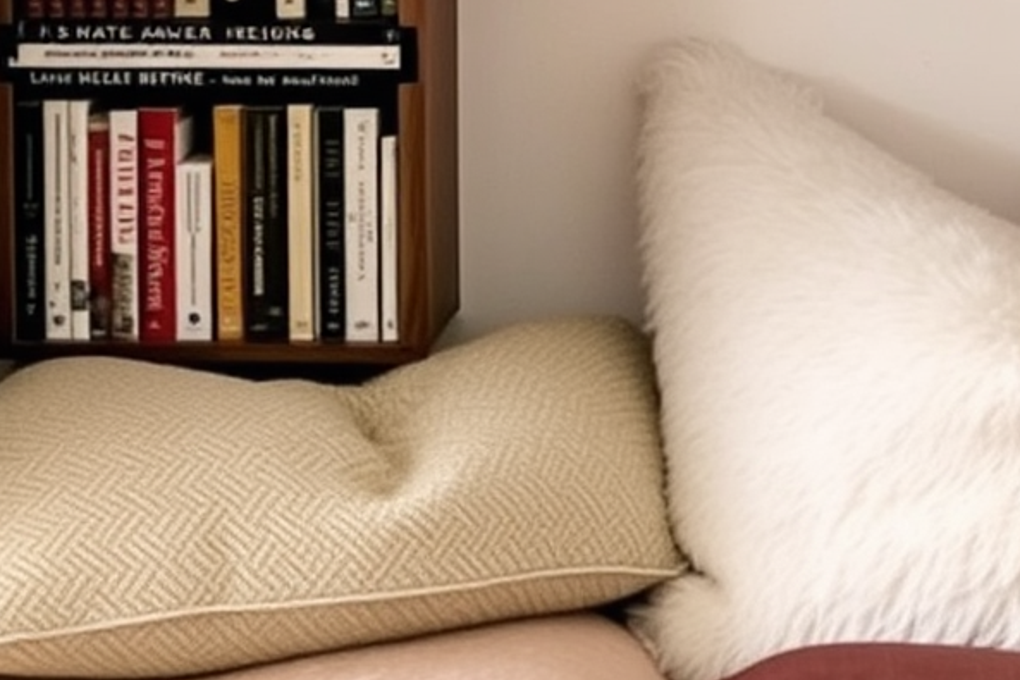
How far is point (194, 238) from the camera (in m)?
2.56
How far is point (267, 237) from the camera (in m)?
2.56
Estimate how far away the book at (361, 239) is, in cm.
255.5
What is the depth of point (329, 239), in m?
2.56
